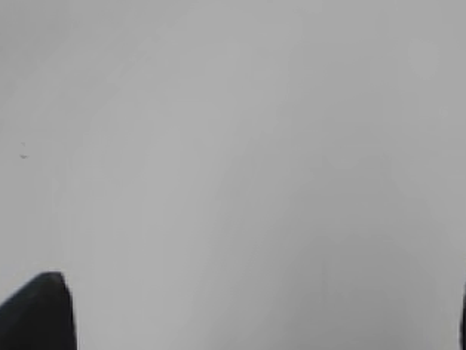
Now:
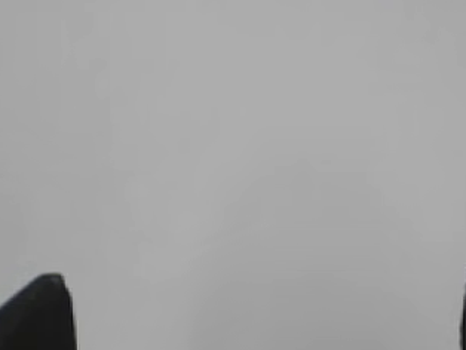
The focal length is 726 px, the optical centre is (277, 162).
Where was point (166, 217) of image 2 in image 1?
[179, 6]
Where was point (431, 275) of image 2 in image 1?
[405, 28]
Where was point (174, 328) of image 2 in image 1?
[198, 88]
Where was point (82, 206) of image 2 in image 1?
[107, 5]
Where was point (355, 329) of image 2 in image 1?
[344, 75]
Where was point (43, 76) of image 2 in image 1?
out of view
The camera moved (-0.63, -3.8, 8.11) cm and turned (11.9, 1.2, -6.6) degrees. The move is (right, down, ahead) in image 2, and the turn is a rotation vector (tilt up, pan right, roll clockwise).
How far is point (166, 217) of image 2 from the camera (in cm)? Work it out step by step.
Match in image 1: (179, 6)
Lens distortion: small
Without the rotation = (179, 6) rotated by (-11.9, -1.2, 6.6) degrees = (176, 148)
Shift in y = 148 - 217 = -69 px
Pixels from centre = 148 - 162 = -14 px
Depth = (focal length × move down - pixels from centre × move ahead) / shift = (726 × (-3.8) - (-14) × 8.11) / (-69) = (-2758.8 - (-113.54)) / (-69) = -2645.26 / (-69) = 38.3 cm
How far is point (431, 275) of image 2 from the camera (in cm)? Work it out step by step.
Match in image 1: (405, 28)
Lens distortion: small
Without the rotation = (405, 28) rotated by (-11.9, -1.2, 6.6) degrees = (393, 195)
Shift in y = 195 - 275 = -80 px
Pixels from centre = 195 - 162 = 33 px
Depth = (focal length × move down - pixels from centre × move ahead) / shift = (726 × (-3.8) - 33 × 8.11) / (-80) = (-2758.8 - 267.63) / (-80) = -3026.43 / (-80) = 37.8 cm
